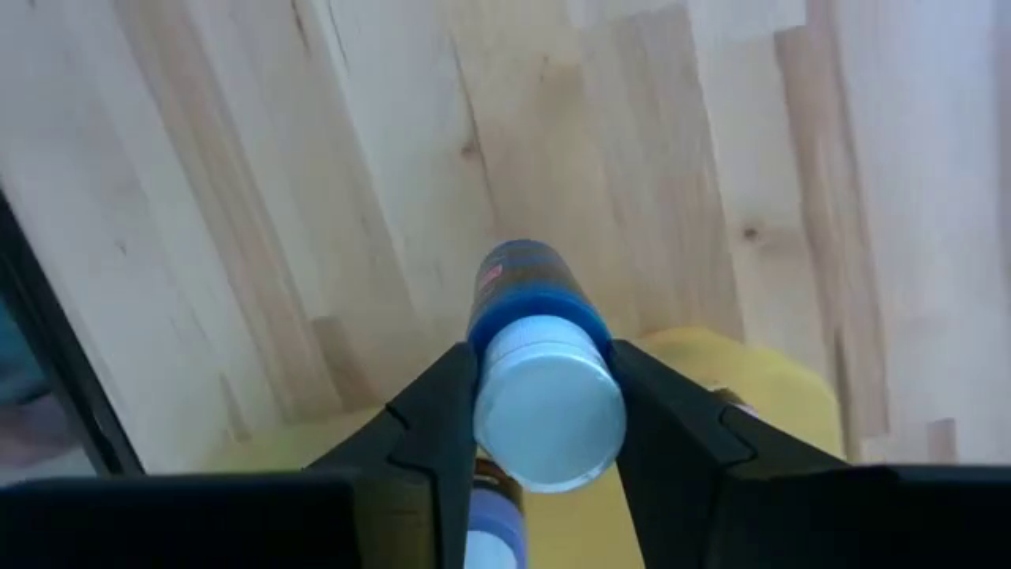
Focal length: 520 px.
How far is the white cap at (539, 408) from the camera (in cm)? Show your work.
True size ≈ 2.6 cm
Opposite edges: (481, 443), (607, 368)
Size in the image = √((607 - 481)² + (443 - 368)²) = 147 px
Distance = focal length · true size / size in the image = 520 · 2.6 / 147 = 9.2 cm
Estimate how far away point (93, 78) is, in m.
0.193
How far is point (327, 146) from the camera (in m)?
0.201
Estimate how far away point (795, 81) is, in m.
0.198
